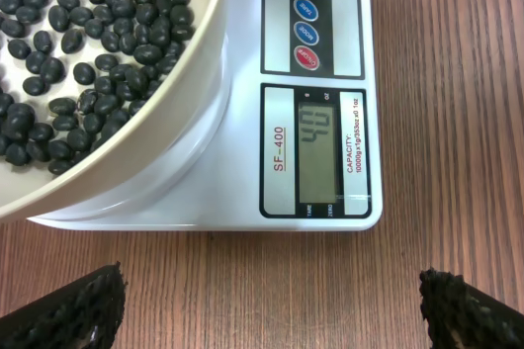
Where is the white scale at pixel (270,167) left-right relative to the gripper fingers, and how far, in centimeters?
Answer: left 0.4cm
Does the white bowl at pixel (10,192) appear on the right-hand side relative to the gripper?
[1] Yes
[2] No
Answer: 2
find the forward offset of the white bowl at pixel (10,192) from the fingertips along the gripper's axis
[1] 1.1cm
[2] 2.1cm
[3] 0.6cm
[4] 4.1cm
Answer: 4
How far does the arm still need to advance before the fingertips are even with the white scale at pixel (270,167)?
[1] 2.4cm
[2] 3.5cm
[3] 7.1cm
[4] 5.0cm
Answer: 3
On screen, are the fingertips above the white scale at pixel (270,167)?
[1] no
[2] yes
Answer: 1
